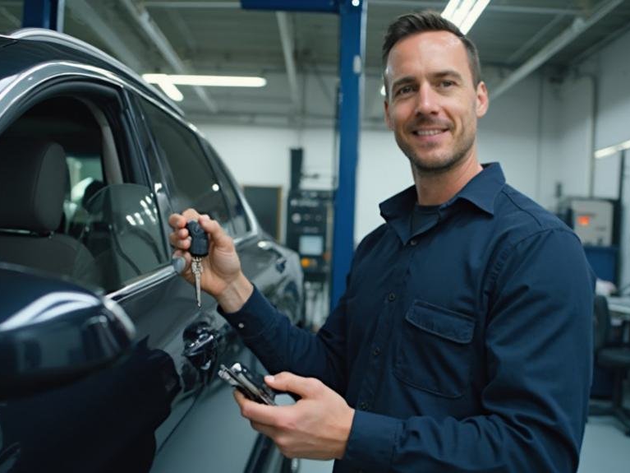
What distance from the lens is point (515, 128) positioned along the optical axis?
31.7 feet

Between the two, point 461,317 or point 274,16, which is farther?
point 274,16

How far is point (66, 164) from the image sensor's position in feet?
3.70

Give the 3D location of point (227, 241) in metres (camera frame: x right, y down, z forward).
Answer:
(-0.23, 0.01, 1.35)

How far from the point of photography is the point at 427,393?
106 centimetres

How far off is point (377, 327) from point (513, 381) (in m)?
0.35

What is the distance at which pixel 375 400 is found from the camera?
114 centimetres

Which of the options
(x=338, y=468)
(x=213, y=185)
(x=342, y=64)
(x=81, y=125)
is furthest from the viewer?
(x=342, y=64)

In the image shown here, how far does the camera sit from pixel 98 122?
57.0 inches

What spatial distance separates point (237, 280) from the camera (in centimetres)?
137

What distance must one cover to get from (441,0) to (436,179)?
583 centimetres

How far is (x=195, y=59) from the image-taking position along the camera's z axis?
937 cm

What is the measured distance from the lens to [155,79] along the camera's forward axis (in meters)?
8.22

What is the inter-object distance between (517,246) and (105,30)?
356 centimetres

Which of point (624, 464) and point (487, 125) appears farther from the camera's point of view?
point (487, 125)

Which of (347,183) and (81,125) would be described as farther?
(347,183)

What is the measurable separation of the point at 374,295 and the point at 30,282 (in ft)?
2.88

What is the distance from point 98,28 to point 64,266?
9.11ft

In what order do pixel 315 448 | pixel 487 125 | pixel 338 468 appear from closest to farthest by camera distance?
pixel 315 448, pixel 338 468, pixel 487 125

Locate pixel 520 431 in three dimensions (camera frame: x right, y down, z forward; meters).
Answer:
(0.36, 0.34, 0.89)

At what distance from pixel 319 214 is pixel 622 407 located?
17.3ft

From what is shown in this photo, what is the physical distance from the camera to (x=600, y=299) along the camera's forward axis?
4.52m

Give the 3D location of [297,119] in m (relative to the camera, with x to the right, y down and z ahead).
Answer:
(-0.33, -2.27, 10.08)
